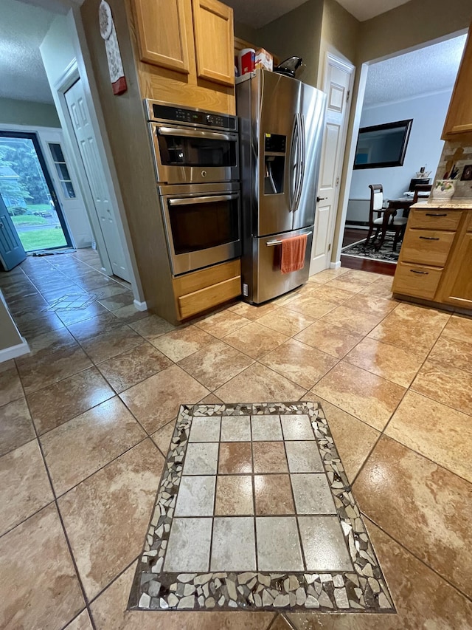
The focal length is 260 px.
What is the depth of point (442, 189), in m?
2.461
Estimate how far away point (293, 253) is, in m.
2.564
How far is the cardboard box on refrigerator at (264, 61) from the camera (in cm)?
206.6
